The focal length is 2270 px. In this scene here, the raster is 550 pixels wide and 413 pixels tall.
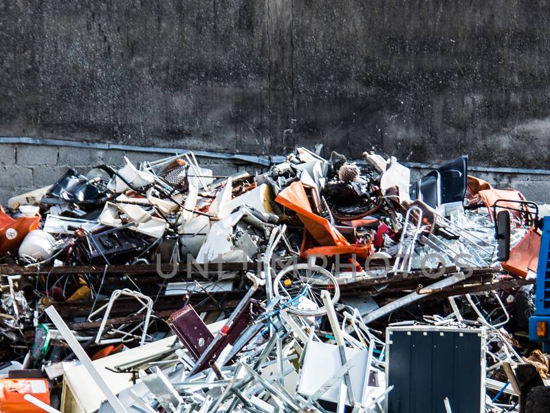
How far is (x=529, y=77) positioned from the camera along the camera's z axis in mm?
28860

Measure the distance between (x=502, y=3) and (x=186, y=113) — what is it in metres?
4.27

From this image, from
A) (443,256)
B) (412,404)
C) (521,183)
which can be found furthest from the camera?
(521,183)

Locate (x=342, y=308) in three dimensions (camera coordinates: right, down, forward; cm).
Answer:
(68, 102, 2272)

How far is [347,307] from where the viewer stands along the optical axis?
2283 cm

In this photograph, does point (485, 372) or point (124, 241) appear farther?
point (124, 241)

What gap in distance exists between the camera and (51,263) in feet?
80.2

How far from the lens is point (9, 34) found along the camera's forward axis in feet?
96.3

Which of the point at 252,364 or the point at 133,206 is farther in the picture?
the point at 133,206

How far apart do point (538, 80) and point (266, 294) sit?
295 inches

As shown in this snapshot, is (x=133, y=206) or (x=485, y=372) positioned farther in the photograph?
(x=133, y=206)

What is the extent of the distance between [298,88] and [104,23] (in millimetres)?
2630

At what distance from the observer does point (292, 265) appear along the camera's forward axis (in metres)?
23.2

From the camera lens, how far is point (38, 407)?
20437 millimetres

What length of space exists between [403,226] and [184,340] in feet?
13.3

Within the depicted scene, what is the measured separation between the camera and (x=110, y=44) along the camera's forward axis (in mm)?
29427

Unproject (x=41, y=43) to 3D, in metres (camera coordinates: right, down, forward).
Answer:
(-3.00, -2.10, 29.38)

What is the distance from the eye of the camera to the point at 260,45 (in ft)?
96.2

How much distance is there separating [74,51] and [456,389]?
37.3ft

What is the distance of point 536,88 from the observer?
28.9 m

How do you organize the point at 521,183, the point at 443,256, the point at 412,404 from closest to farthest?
the point at 412,404 < the point at 443,256 < the point at 521,183

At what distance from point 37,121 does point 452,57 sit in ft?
17.7

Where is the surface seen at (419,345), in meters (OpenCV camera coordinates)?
(1.25, 1.20, 19.61)
